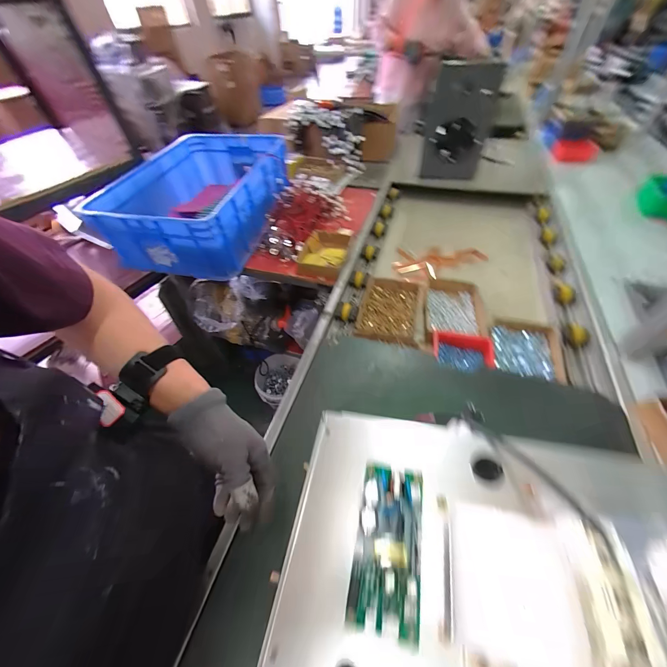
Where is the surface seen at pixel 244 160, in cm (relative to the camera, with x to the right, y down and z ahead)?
(-35.7, -69.4, 112.3)

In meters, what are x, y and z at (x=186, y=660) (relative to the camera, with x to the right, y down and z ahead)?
(-0.199, 0.442, 0.378)

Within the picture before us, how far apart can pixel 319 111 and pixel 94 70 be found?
0.810 metres

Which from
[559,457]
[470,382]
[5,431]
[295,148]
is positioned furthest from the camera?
[295,148]

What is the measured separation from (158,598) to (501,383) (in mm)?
602

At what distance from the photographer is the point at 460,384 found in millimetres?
570

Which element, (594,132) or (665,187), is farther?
(594,132)

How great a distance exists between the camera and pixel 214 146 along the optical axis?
1106 mm

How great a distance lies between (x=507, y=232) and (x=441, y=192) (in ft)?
1.127

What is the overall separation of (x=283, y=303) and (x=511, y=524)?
3.982 feet

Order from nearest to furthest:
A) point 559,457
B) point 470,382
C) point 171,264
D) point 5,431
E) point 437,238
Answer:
point 5,431 < point 559,457 < point 470,382 < point 171,264 < point 437,238

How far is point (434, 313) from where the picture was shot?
2.652 ft

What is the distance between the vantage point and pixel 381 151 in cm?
137.3

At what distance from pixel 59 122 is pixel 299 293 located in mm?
1202

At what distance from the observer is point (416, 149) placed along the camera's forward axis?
4.454 ft

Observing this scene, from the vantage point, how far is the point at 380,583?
0.222m

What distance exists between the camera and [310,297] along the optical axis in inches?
50.81

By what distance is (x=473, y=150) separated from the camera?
111.6cm

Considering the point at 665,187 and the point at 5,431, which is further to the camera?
the point at 665,187

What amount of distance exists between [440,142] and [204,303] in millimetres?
1183

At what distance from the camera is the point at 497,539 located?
0.661 feet

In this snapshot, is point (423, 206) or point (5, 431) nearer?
point (5, 431)

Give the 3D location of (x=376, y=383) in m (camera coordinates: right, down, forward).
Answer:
(0.093, 0.109, 0.605)
